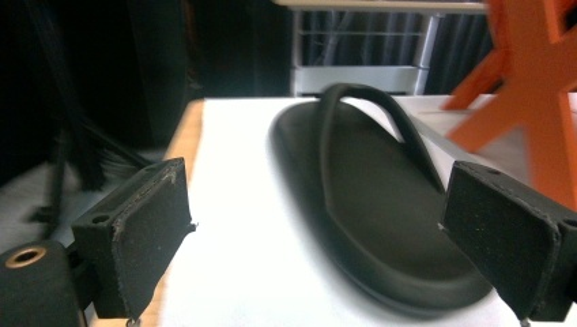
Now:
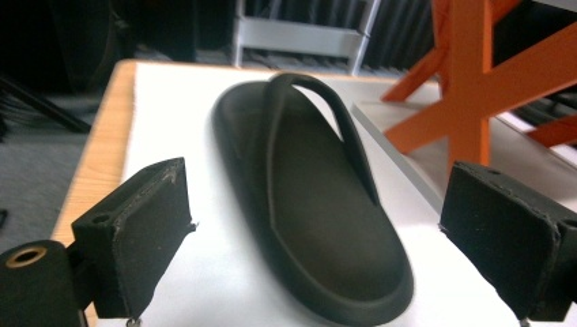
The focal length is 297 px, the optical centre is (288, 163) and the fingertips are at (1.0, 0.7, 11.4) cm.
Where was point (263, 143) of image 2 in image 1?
[317, 140]
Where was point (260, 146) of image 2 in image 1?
[315, 143]
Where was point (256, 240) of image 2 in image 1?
[314, 235]
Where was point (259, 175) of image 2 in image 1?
[314, 167]
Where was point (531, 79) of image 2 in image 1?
out of view
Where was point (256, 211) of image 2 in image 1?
[310, 199]
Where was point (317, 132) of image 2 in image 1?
[374, 137]
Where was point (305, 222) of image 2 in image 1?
[364, 210]
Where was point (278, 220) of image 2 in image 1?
[334, 204]
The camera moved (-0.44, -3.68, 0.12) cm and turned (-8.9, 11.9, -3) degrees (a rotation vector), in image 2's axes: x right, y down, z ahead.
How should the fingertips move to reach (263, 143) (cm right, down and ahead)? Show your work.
Match in image 1: (317, 140)
Lens distortion: small
Without the rotation = (317, 140) rotated by (8.9, -11.9, 3) degrees = (257, 92)
Shift in y = 92 − 143 = -51 px
Pixels from centre = 92 − 163 = -71 px
Depth = (focal length × move down − pixels from centre × move ahead) / shift = (297 × (-3.68) − (-71) × 0.12) / (-51) = (-1092.96 − (-8.52)) / (-51) = -1084.44 / (-51) = 21.3 cm
Right of the camera = (x − centre x) × depth / focal length = (263 − 288) × 21.3 / 297 = -1.8 cm
Down from the camera = (y − centre y) × depth / focal length = (143 − 163) × 21.3 / 297 = -1.4 cm
From the fingertips = (right, down, depth) − fingertips = (-1.8, -1.4, 21.3) − (1.0, 0.7, 11.4) = (-2.8, -2.1, 9.9) cm
Between the fingers? no
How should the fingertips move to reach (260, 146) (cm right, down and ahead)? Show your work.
Match in image 1: (315, 143)
Lens distortion: small
Without the rotation = (315, 143) rotated by (8.9, -11.9, 3) degrees = (255, 95)
Shift in y = 95 − 146 = -51 px
Pixels from centre = 95 − 163 = -68 px
Depth = (focal length × move down − pixels from centre × move ahead) / shift = (297 × (-3.68) − (-68) × 0.12) / (-51) = (-1092.96 − (-8.16)) / (-51) = -1084.8 / (-51) = 21.3 cm
Right of the camera = (x − centre x) × depth / focal length = (260 − 288) × 21.3 / 297 = -2.0 cm
Down from the camera = (y − centre y) × depth / focal length = (146 − 163) × 21.3 / 297 = -1.2 cm
From the fingertips = (right, down, depth) − fingertips = (-2.0, -1.2, 21.3) − (1.0, 0.7, 11.4) = (-3.0, -1.9, 9.9) cm
Between the fingers? no
